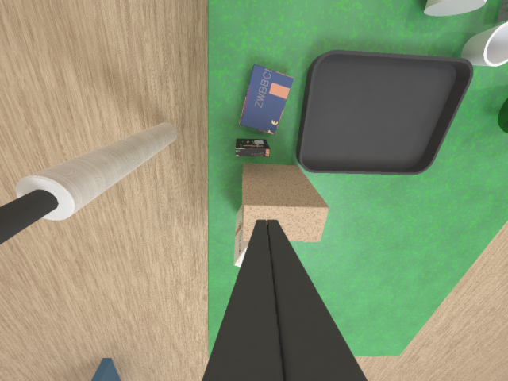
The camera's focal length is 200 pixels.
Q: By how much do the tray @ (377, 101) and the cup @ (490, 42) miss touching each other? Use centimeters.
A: 0.7 centimeters
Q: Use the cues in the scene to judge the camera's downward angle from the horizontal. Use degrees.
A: 63°
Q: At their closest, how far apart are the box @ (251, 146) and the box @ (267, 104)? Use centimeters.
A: 1.5 centimeters
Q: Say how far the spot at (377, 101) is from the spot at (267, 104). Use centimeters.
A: 18.1 centimeters
